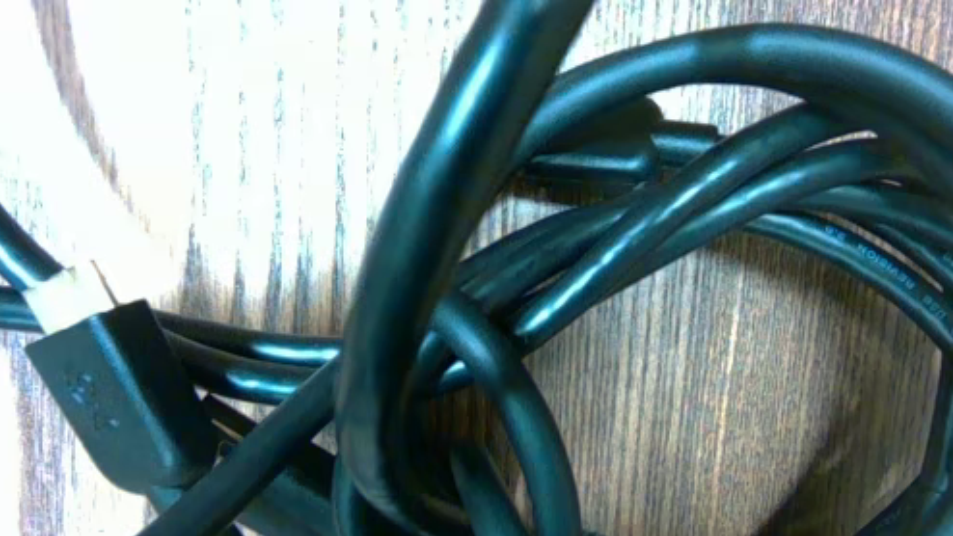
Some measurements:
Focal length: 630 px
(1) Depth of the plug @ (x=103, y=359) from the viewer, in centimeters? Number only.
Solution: 8.1
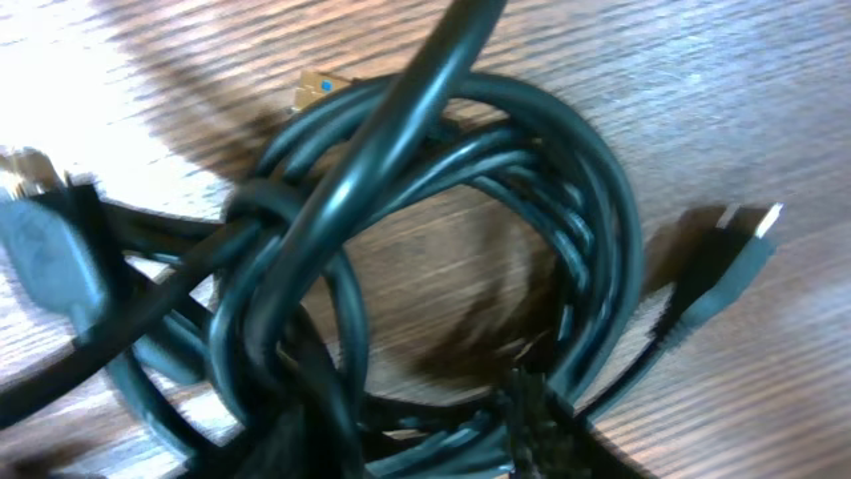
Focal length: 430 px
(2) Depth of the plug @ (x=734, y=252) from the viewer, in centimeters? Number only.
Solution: 13.0
